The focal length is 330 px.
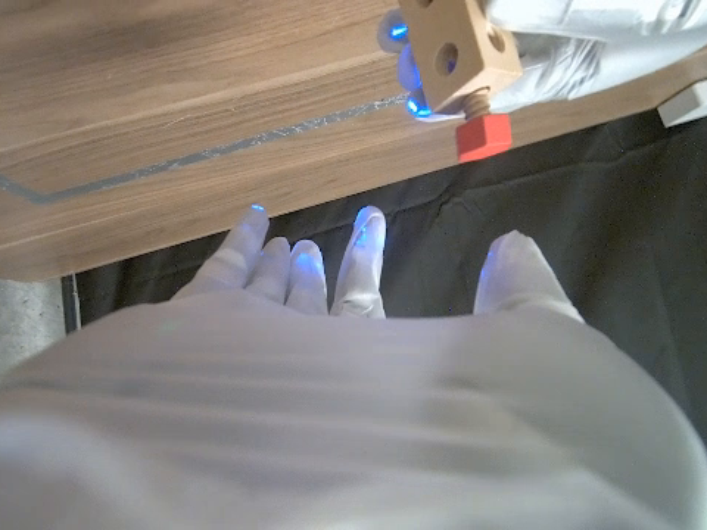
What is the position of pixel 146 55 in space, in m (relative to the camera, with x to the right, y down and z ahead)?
(-0.161, -0.151, 0.249)

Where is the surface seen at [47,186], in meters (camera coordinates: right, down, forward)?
(-0.342, -0.081, 0.346)

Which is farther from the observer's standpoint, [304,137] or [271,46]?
[304,137]

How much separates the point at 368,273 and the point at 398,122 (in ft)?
1.212

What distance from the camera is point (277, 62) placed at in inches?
11.81

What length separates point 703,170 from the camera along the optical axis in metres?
0.758

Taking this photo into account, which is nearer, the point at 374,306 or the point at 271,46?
the point at 374,306

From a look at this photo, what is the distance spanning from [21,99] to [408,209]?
579 mm

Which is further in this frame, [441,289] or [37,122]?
[441,289]

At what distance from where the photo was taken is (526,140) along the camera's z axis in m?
0.692

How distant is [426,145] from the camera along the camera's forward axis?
1.829 ft

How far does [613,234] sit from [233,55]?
2.577 ft

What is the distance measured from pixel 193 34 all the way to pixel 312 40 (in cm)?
9.8

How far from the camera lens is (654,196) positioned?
2.427ft

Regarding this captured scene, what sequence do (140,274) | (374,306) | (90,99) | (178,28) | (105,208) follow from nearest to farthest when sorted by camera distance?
1. (374,306)
2. (178,28)
3. (90,99)
4. (105,208)
5. (140,274)

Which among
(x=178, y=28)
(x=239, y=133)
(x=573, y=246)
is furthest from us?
(x=573, y=246)

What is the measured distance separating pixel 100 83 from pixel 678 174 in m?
1.021

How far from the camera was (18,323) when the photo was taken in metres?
0.542

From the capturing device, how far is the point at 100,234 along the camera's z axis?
48.6 centimetres

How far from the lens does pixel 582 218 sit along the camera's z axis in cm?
72.0

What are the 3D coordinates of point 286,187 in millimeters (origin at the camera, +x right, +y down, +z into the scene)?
(-113, -118, 542)

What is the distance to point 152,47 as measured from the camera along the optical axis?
24.6 centimetres

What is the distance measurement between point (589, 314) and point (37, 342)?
1076 millimetres
